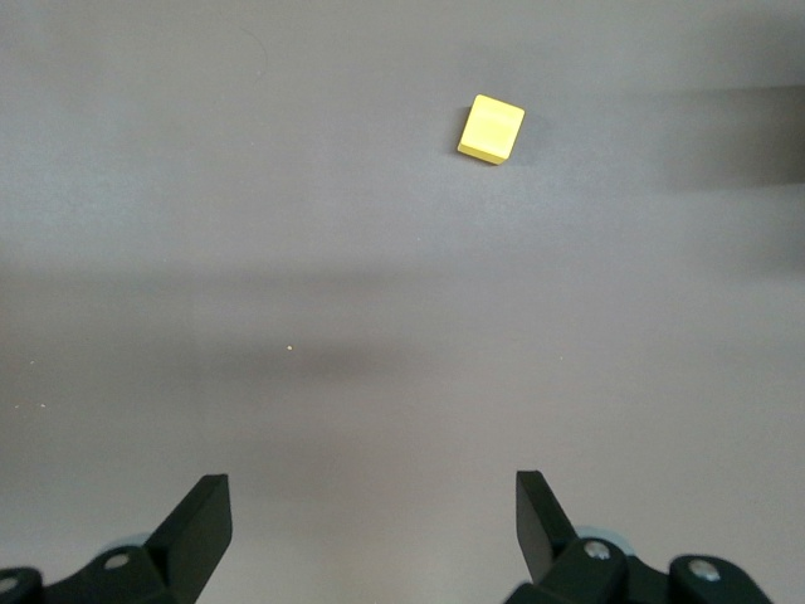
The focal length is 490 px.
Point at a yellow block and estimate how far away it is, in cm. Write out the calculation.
Position in the image: (491, 130)
Edge pixels: (480, 160), (500, 101)
Apparent span = sqrt((500 - 480)**2 + (160 - 101)**2) = 62 px
Real span ~ 6.0 cm
Distance from the camera = focal length * real span / apparent span = 490 * 6.0 / 62 = 47.4 cm
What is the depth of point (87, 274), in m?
0.564
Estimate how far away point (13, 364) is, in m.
0.585
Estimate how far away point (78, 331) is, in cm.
57.6
